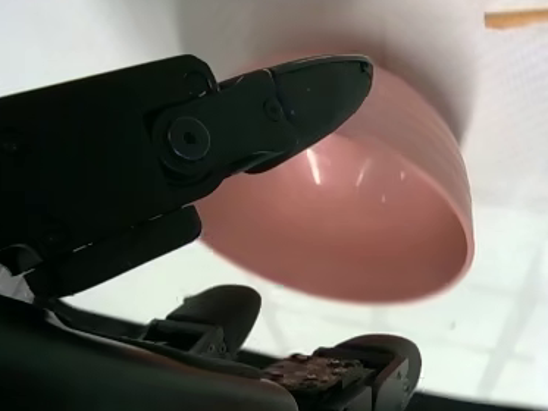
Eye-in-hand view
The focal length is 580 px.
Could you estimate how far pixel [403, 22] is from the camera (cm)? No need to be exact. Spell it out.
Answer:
Twenty-one centimetres.
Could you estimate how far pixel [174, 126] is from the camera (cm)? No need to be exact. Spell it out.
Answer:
Nine centimetres.
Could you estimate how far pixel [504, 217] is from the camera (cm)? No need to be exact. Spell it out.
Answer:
Twenty-eight centimetres.
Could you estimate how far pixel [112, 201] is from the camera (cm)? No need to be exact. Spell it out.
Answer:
Eight centimetres.
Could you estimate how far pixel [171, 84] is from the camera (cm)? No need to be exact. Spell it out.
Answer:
Nine centimetres.
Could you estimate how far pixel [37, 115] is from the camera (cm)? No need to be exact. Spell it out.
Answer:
Eight centimetres.
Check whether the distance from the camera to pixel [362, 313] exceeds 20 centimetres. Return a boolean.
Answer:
True
